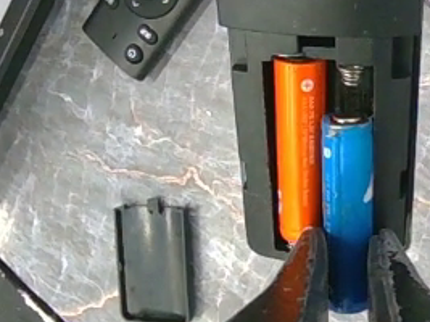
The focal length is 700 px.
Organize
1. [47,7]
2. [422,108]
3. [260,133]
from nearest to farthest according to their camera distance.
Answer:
[260,133]
[422,108]
[47,7]

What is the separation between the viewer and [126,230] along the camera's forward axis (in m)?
0.35

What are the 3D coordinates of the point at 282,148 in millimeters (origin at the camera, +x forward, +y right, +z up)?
(135, 13, 2)

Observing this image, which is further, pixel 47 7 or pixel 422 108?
pixel 47 7

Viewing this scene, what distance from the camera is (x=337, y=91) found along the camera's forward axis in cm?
13.0

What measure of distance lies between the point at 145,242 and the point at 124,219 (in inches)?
0.61

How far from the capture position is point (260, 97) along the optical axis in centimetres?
13.3

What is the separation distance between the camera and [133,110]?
34.6cm

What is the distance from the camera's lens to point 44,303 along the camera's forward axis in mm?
386

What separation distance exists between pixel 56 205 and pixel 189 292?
0.277 feet

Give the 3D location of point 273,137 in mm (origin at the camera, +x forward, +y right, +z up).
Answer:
(138, 12, 5)

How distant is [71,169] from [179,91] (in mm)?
74

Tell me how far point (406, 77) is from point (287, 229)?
4.0 cm

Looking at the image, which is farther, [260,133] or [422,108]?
[422,108]

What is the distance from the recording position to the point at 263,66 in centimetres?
13.0

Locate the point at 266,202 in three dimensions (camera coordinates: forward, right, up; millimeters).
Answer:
(144, 11, -8)

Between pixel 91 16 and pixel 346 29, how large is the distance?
0.23m

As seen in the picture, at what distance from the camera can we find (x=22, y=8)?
34.5cm

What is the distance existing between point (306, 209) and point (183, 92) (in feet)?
0.66

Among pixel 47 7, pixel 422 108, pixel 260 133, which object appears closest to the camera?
pixel 260 133

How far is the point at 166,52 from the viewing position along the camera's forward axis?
334mm

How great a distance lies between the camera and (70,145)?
1.201ft
